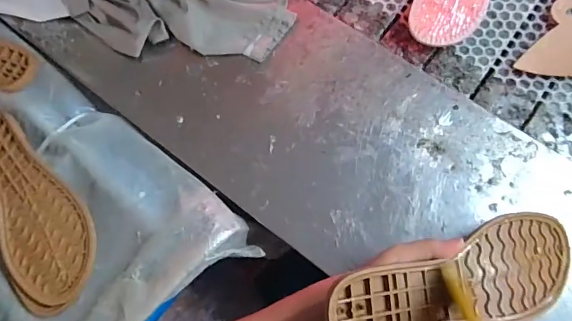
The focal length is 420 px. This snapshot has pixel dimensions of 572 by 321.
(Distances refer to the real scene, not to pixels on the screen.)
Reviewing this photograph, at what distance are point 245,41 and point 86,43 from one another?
7.65 inches

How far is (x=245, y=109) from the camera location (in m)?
0.471

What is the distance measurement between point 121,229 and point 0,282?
0.426 ft

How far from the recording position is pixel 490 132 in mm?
419

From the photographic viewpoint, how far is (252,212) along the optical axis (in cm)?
43.8

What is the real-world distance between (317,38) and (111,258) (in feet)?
1.045

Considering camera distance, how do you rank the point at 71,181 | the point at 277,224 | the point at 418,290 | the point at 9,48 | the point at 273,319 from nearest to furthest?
the point at 418,290, the point at 273,319, the point at 277,224, the point at 71,181, the point at 9,48

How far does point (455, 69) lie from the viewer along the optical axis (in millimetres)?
472

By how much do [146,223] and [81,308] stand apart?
9.6 centimetres

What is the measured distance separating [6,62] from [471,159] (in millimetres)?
540

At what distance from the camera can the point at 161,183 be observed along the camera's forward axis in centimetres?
46.1

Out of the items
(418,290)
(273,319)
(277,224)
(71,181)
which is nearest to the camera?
(418,290)

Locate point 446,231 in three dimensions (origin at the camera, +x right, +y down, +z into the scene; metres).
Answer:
(0.158, 0.070, 0.400)

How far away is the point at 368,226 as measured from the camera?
41.5 centimetres

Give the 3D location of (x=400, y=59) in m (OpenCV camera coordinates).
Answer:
(0.130, -0.114, 0.456)

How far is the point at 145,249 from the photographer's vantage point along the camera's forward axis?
17.34 inches

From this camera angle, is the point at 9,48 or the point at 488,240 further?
the point at 9,48

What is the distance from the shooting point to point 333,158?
0.440 metres

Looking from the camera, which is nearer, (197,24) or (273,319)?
(273,319)

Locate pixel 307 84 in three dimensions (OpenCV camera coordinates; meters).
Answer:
(0.025, -0.086, 0.464)

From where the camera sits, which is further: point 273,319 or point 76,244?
point 76,244

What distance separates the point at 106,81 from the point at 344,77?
278 mm

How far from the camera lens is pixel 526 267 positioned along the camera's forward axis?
0.358 m
